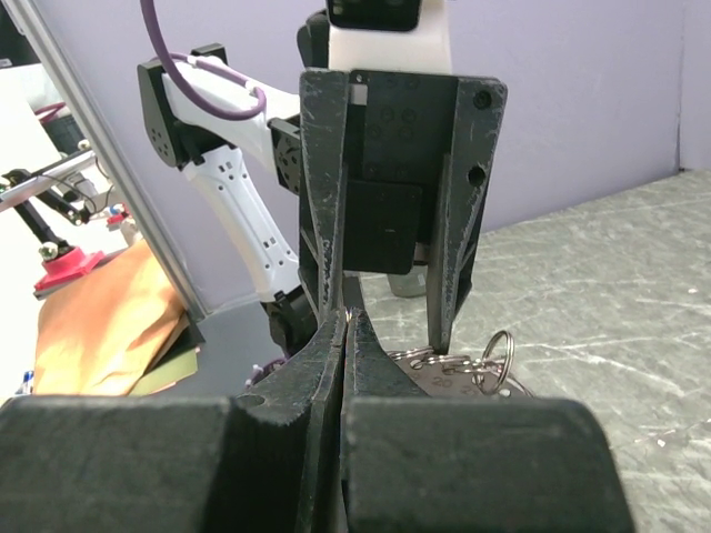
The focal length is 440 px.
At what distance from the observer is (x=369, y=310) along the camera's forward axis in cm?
75.2

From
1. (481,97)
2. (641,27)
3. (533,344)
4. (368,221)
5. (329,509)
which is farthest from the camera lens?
(641,27)

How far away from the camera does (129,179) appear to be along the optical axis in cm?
75.2

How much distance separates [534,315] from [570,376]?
0.407 feet

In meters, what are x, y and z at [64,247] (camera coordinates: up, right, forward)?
(0.052, -0.890, 1.288)

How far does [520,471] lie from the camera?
0.030 metres

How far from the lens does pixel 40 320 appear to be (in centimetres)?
85.3

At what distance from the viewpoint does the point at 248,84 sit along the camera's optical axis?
1.330 ft

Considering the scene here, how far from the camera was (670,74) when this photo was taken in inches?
31.90

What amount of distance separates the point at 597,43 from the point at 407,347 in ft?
2.093

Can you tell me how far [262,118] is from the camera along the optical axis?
1.214 feet

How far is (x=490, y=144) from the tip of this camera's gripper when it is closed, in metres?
0.099

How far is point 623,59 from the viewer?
0.788m

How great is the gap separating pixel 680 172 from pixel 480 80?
0.939 m

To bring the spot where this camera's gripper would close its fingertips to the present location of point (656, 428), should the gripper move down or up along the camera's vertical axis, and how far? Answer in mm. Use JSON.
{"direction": "down", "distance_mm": 144}

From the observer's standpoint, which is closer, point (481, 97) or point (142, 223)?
point (481, 97)

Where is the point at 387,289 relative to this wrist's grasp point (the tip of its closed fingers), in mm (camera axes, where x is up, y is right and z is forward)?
(-27, 48, 645)

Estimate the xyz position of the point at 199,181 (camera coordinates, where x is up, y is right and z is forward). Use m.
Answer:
(0.097, -0.193, 0.511)

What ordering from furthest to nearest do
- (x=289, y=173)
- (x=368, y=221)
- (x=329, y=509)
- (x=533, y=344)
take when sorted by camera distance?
(x=533, y=344), (x=289, y=173), (x=368, y=221), (x=329, y=509)

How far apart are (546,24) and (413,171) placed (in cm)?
71.8

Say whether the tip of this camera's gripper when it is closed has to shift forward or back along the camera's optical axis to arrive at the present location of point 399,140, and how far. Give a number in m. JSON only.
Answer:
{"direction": "forward", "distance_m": 0.053}

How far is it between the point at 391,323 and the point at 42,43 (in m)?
0.676

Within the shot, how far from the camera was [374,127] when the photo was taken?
201 millimetres

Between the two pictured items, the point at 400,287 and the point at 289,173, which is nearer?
the point at 289,173

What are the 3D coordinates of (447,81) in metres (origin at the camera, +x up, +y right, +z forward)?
(0.080, 0.036, 0.190)

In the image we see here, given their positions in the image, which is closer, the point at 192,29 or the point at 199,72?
the point at 199,72

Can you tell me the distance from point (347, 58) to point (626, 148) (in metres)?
0.861
